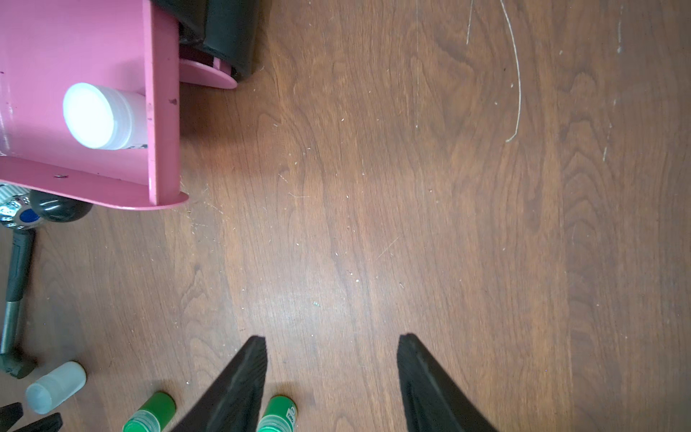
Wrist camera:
How much more forward travel do the fingers need to be level with the green-lidded can located at 154,414?
1) 4.2cm
2) 7.2cm
2)
How much more forward travel do the fingers need to be level with the white can located at 104,113?
1) 3.8cm
2) 7.7cm
3) 1.8cm
4) 15.9cm
2)
Which way to the white can located at 104,113 from the tool tip, left or right?
1) right
2) left
2)
Left/right offset of the green-lidded can located at 154,414 with respect to the end effector?
1) 18.8cm right
2) 18.8cm left
2)
What vertical jog, in the gripper's frame, puts the fingertips in line with the white can located at 104,113?
1) 7.4cm down
2) 7.4cm up
2)
